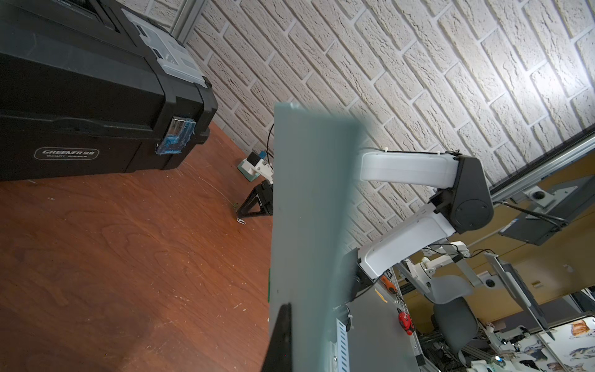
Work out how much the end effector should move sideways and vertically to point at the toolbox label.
left 28.9 cm and up 1.6 cm

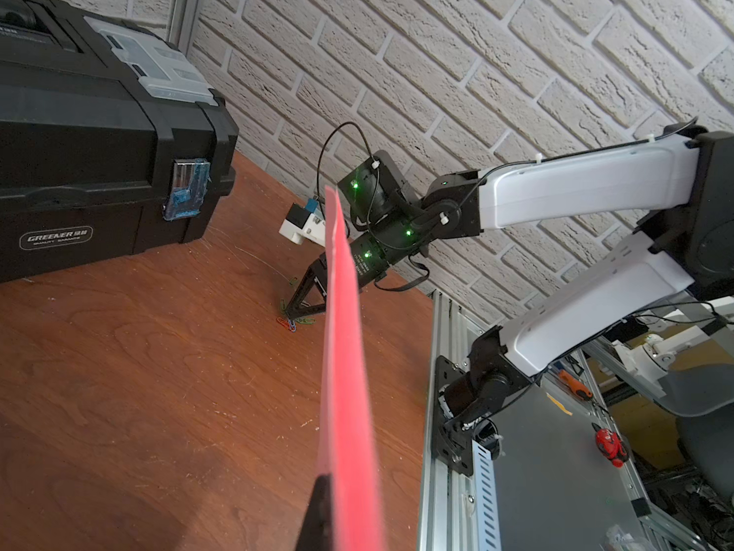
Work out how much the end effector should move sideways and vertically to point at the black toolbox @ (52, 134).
left 22.3 cm and up 7.6 cm

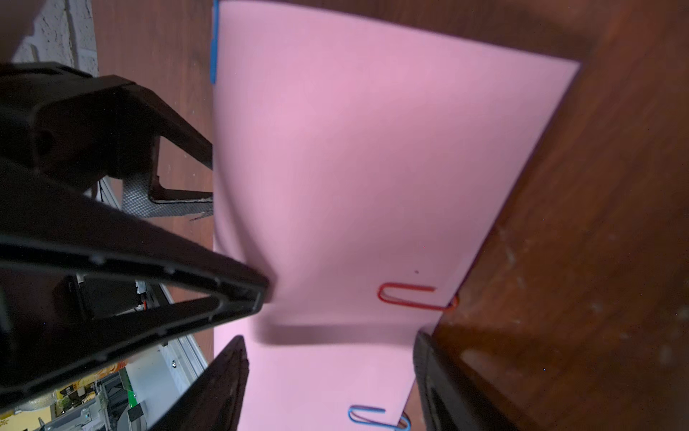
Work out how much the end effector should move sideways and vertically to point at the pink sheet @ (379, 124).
right 1.3 cm and up 7.8 cm

